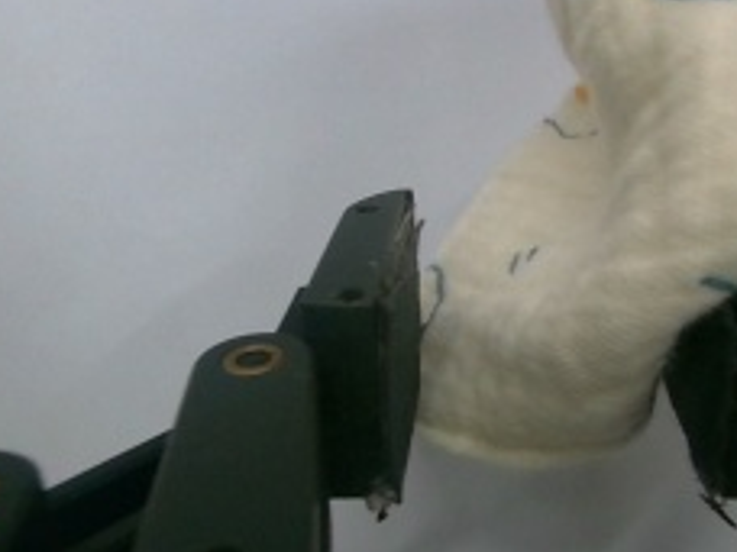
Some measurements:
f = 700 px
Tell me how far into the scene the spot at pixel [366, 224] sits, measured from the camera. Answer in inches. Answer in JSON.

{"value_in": 3.9}

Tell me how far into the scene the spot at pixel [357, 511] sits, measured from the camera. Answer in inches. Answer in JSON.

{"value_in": 5.2}

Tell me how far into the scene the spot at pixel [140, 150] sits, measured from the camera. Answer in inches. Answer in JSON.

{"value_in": 6.6}

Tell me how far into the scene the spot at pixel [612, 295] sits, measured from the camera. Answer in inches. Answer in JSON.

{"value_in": 3.2}

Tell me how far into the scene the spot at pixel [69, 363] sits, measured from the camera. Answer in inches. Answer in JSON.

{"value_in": 6.0}

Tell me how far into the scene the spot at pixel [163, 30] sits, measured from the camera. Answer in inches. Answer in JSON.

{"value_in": 7.1}

